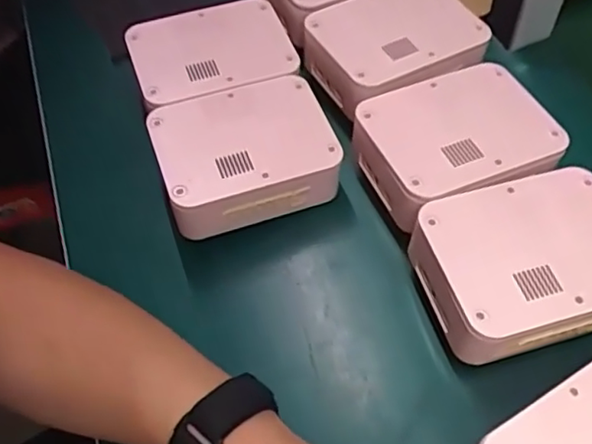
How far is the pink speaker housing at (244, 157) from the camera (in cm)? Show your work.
Opposite edges: (163, 179), (333, 129)
True size ≈ 13.4 cm
Size in the image = sqrt((333 - 163)^2 + (179 - 129)^2) = 177 px
Focal length ≈ 610 px
Distance = focal length * true size / size in the image = 610 * 13.4 / 177 = 46.2 cm
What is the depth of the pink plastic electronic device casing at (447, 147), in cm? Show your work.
Opposite edges: (365, 176), (536, 100)
True size ≈ 13.6 cm
Size in the image = sqrt((536 - 365)^2 + (176 - 100)^2) = 187 px
Distance = focal length * true size / size in the image = 610 * 13.6 / 187 = 44.4 cm
